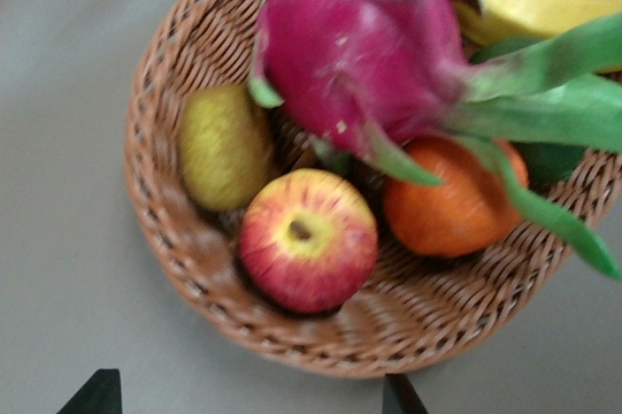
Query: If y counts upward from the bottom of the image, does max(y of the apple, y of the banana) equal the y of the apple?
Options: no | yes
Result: no
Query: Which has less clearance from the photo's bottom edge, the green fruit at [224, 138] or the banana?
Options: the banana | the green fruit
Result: the green fruit
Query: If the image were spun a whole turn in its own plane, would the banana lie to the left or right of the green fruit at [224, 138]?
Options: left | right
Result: right
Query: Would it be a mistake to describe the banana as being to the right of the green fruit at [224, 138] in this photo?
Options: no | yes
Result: no
